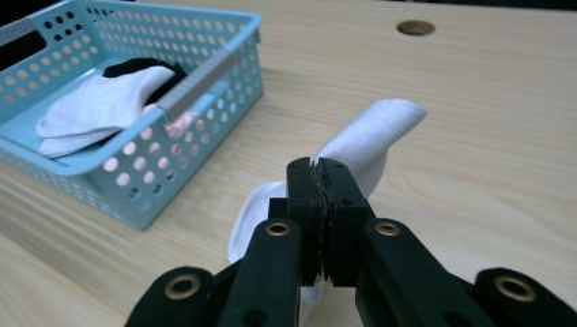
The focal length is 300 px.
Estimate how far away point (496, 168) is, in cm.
23.5
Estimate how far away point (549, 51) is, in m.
0.329
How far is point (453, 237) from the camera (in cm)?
20.1
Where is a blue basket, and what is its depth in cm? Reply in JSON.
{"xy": [127, 175], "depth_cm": 19.6}
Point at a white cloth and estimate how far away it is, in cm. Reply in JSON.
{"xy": [98, 109], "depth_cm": 28.2}
